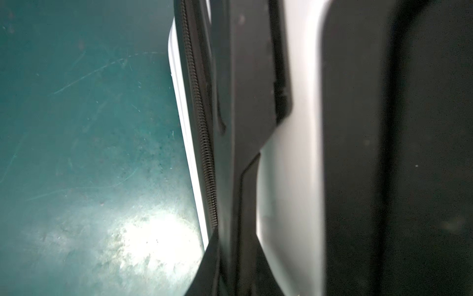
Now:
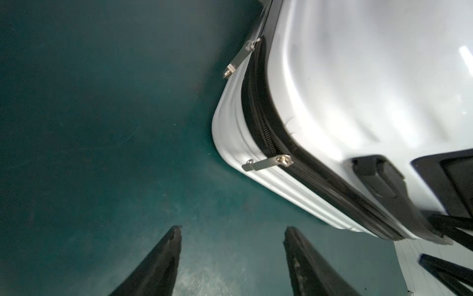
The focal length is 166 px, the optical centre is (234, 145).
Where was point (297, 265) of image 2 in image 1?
on the gripper
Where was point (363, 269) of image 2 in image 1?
out of view
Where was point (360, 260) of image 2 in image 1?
out of view
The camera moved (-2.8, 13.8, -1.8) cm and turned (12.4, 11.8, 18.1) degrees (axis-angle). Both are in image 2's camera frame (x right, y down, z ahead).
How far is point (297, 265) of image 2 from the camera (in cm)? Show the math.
Match in image 1: it moves with the camera, so can't triangulate
Depth by eye ≈ 8.2 cm
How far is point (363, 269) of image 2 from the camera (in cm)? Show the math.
Match in image 1: out of view, so can't triangulate
Depth by eye ≈ 39.7 cm
